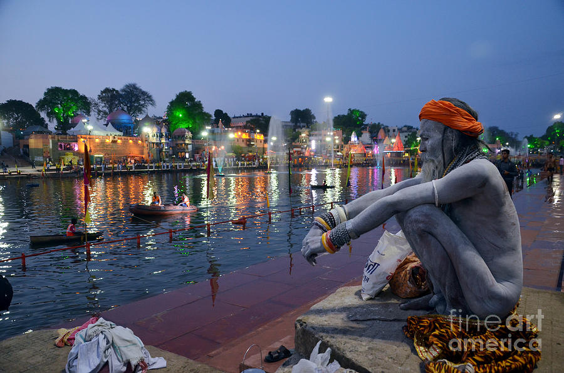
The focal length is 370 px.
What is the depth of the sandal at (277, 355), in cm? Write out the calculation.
Endpoints: (263, 360), (290, 350)
Real size ≈ 28.8 cm
Apparent size = √((290 − 263)² + (360 − 350)²) = 29 px
Distance = focal length × real size ÷ apparent size = 370 × 28.8 ÷ 29 = 367.4 cm
